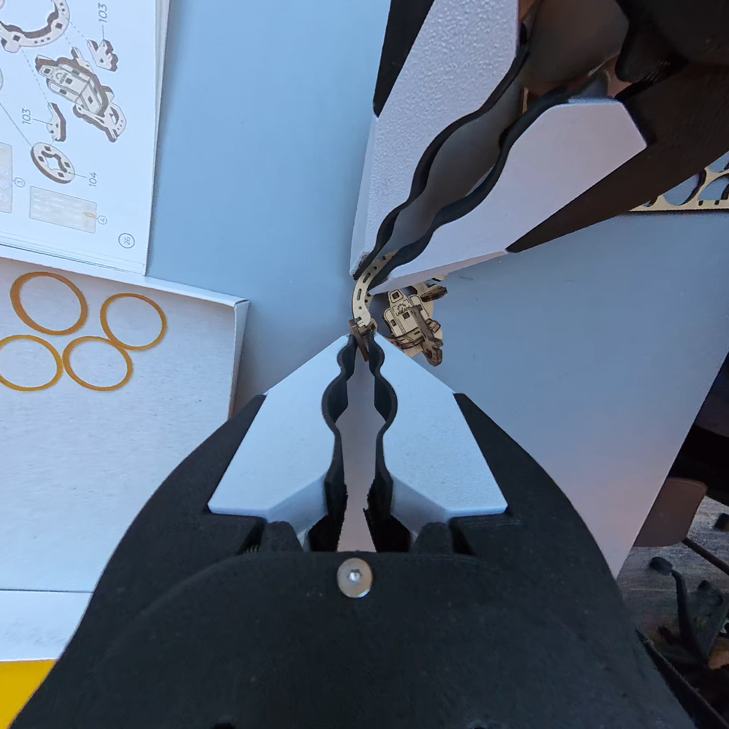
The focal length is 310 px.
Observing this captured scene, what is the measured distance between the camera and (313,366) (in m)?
0.109

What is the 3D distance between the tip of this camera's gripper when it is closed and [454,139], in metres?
0.110

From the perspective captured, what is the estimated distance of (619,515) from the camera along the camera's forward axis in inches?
9.56

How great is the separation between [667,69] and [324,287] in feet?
0.432

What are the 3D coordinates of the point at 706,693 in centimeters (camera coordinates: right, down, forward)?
(132.6, 127.8, 118.8)

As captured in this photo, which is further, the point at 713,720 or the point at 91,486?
the point at 713,720

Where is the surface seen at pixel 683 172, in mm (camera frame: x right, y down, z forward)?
(82, -49, 79)

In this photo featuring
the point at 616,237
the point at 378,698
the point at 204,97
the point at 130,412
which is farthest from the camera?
the point at 616,237

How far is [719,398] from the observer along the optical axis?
0.918 feet

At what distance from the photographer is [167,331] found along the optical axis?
15.1cm

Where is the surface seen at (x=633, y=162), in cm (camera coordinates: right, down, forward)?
(7.1, -5.3, 8.0)

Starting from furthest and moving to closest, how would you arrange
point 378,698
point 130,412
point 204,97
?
1. point 130,412
2. point 204,97
3. point 378,698

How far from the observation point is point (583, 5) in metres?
0.079

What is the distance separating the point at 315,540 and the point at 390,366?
5.65 inches

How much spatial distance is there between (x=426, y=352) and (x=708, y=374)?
0.774ft

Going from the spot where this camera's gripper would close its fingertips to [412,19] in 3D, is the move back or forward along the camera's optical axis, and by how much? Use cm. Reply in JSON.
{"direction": "back", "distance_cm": 7.5}

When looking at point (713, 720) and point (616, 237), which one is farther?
point (713, 720)

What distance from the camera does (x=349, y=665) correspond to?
41 millimetres

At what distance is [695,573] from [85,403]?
2411mm

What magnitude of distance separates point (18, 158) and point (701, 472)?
0.682m

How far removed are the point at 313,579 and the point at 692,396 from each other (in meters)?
0.307

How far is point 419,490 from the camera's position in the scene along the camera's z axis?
68 millimetres

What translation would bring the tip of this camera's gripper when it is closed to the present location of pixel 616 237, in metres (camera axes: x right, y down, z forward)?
(0.152, -0.062, 0.031)

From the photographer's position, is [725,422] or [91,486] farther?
[725,422]

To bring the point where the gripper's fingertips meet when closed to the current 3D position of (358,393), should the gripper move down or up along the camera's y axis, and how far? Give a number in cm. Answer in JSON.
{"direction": "down", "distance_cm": 3.2}

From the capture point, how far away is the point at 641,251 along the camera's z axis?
18.9cm

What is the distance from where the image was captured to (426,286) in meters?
0.163
